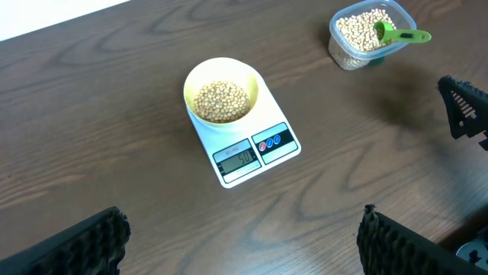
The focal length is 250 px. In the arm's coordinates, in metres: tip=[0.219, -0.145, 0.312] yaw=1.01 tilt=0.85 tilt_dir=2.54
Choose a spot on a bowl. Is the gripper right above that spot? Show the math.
Bowl: pixel (192, 88)
Spot straight below the gripper: (234, 237)
Gap right in the image ≈ -0.074 m
Gap up in the image ≈ 0.224 m
Image right, in the arm's axes = (cos(yaw), sin(yaw)) = (cos(1.01), sin(1.01)) = (0.532, 0.847)
Image up, in the arm's axes = (-sin(yaw), cos(yaw)) = (-0.847, 0.532)
Move = gap right × image right + gap up × image up = -0.074 × (0.532, 0.847) + 0.224 × (-0.847, 0.532) = (-0.229, 0.056) m
Target = tip + move = (0.219, -0.145) + (-0.229, 0.056) = (-0.010, -0.089) m
Distance to move = √((-0.229)² + 0.056²) = 0.236 m
Lined up (within 0.02 m)? 0.236 ≥ 0.02, so no
